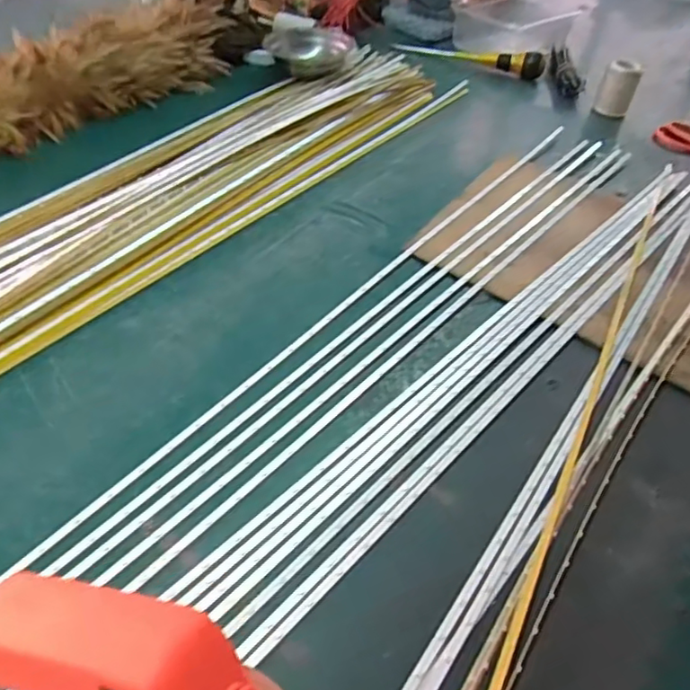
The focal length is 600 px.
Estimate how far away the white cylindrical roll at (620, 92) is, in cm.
82.5
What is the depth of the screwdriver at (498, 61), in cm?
90.0
